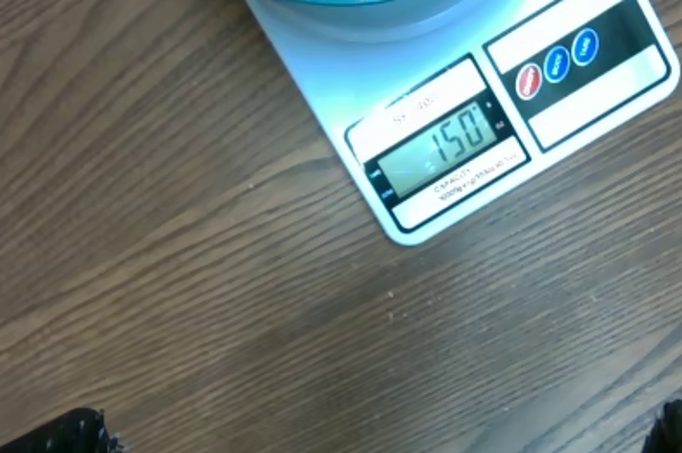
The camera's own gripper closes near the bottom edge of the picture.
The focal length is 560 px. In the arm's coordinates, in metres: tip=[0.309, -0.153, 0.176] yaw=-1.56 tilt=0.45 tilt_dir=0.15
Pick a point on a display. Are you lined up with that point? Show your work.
Display: pixel (445, 146)
Where the gripper would land: (407, 307)
Offset right in the picture ~ 0.018 m
Offset up in the picture ~ 0.077 m
Picture right, in the arm's axes = (cos(yaw), sin(yaw)) = (cos(-1.56), sin(-1.56)) = (0.011, -1.000)
Picture up, in the arm's axes = (-sin(yaw), cos(yaw)) = (1.000, 0.011)
Move = offset right * picture right + offset up * picture up = 0.018 * (0.011, -1.000) + 0.077 * (1.000, 0.011) = (0.077, -0.017) m
Goal = tip + move = (0.309, -0.153) + (0.077, -0.017) = (0.386, -0.170) m
Distance to move = sqrt(0.077**2 + (-0.017)**2) = 0.079 m
Lined up (within 0.02 m)? 0.079 >= 0.02, so no
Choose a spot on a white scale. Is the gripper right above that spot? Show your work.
White scale: pixel (461, 94)
Where the gripper would land: (407, 307)
Offset right in the picture ~ 0.024 m
Offset up in the picture ~ 0.100 m
Picture right, in the arm's axes = (cos(yaw), sin(yaw)) = (cos(-1.56), sin(-1.56)) = (0.011, -1.000)
Picture up, in the arm's axes = (-sin(yaw), cos(yaw)) = (1.000, 0.011)
Move = offset right * picture right + offset up * picture up = 0.024 * (0.011, -1.000) + 0.100 * (1.000, 0.011) = (0.100, -0.023) m
Goal = tip + move = (0.309, -0.153) + (0.100, -0.023) = (0.409, -0.176) m
Distance to move = sqrt(0.100**2 + (-0.023)**2) = 0.103 m
Lined up (within 0.02 m)? 0.103 >= 0.02, so no
